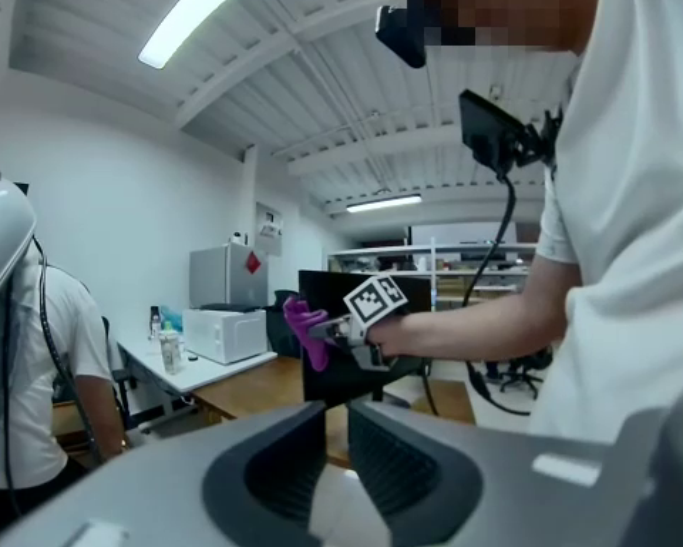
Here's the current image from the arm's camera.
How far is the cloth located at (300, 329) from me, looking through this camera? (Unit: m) 0.426 m
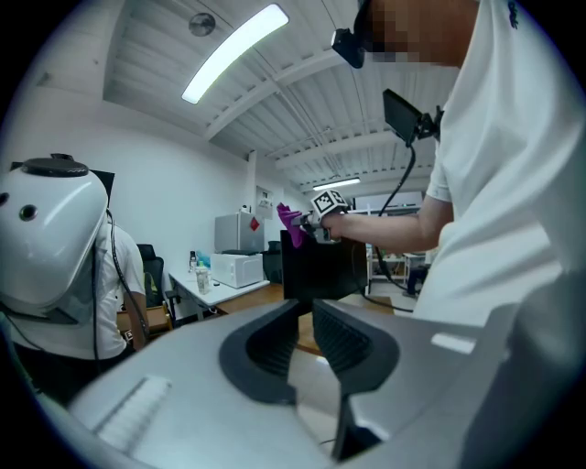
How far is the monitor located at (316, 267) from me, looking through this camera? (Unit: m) 0.578 m
